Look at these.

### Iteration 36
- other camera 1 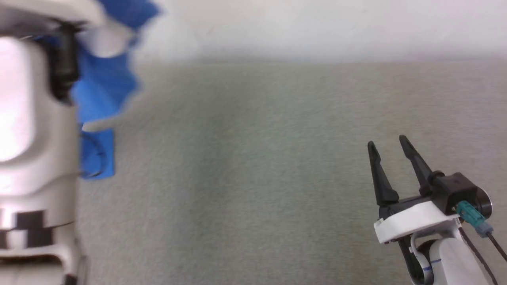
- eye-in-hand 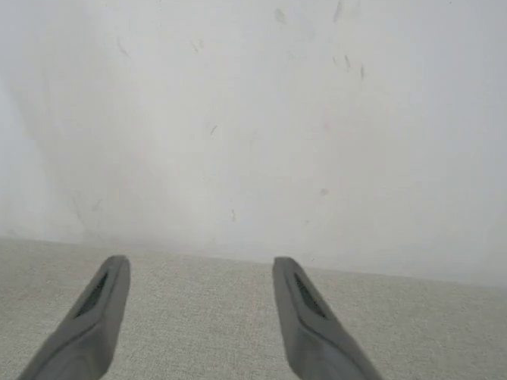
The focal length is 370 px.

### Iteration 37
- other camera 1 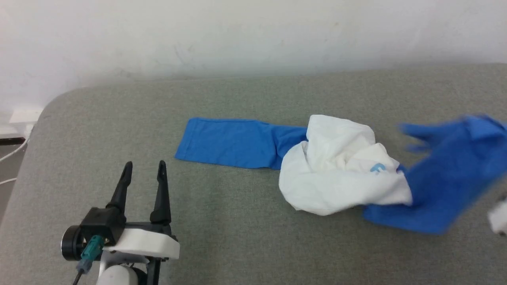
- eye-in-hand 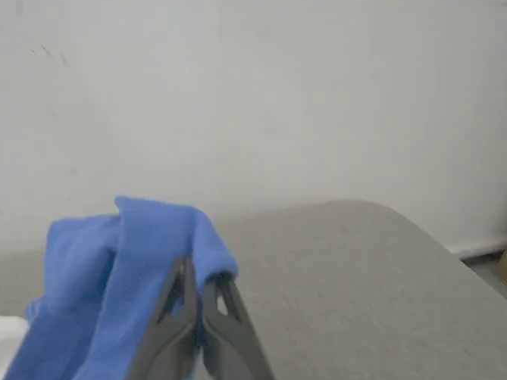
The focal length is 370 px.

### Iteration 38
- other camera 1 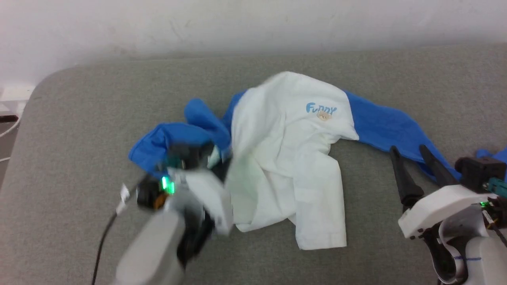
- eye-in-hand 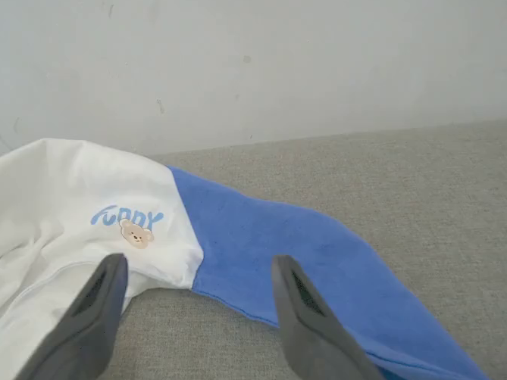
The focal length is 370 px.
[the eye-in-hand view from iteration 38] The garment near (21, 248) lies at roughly 10.2 in from the camera.
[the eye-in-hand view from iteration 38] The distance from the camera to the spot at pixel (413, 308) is 8.0 in.
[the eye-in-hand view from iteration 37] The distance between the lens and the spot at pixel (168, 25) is 18.6 in.
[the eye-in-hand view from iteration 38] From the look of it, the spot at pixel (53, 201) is 11.0 in from the camera.
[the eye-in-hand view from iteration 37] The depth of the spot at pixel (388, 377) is 11.8 in.
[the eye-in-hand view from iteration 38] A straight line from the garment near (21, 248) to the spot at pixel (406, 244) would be 11.0 in long.
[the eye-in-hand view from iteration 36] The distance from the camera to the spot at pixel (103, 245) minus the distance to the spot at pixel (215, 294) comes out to 10.2 in.
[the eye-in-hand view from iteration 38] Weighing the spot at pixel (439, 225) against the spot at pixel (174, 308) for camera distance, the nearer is the spot at pixel (174, 308).
